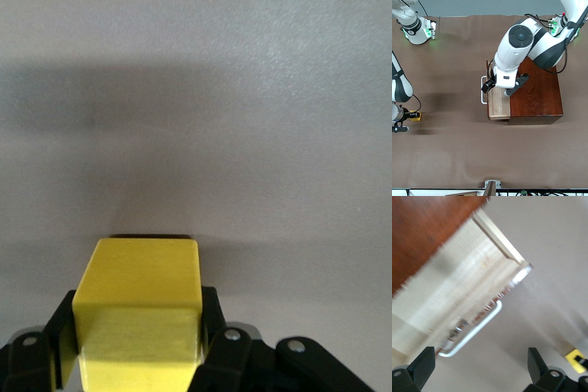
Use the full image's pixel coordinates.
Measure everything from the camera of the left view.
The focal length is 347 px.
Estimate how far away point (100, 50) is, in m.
0.159
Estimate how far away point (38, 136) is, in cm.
17.2
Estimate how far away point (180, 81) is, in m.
0.160
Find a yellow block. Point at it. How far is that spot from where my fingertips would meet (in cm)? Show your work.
Where the fingertips would meet: at (140, 304), depth ≈ 16.4 cm
Yellow block: at (136, 312), depth ≈ 13.3 cm
Ahead = object depth − fingertip depth = 13.3 − 16.4 = -3.1 cm
Right of the fingertips ≈ 0.0 cm
Down from the fingertips ≈ -0.8 cm
Distance = √(ahead² + right² + down²) = √((-3.1)² + 0.0² + (-0.8)²) = 3.2 cm
